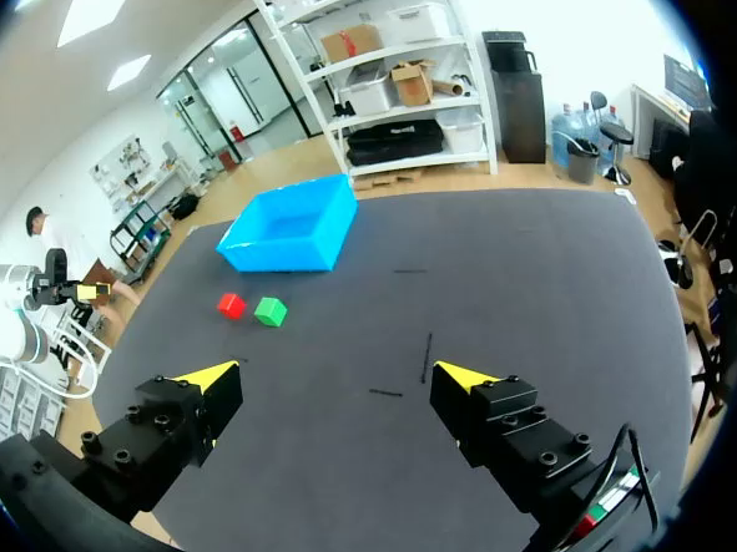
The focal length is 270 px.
- the point at 307,165 depth value: 8.6 ft
- the point at 299,104 depth value: 9.8 ft
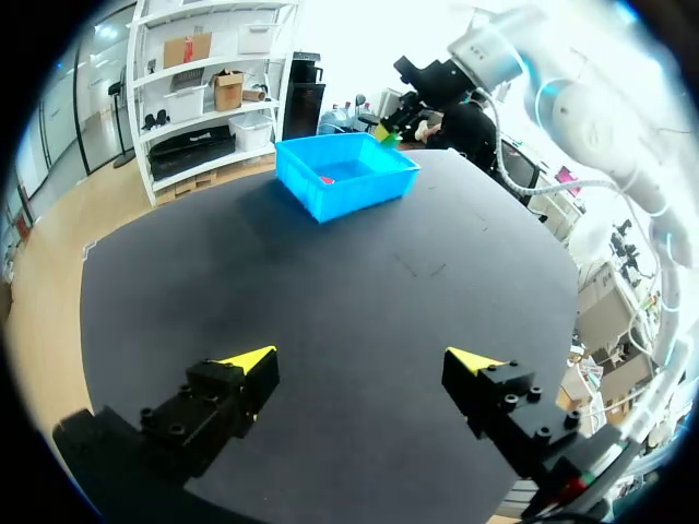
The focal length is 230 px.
- the point at 282,97 depth value: 4.3 ft
- the point at 346,128 depth value: 6.4 ft
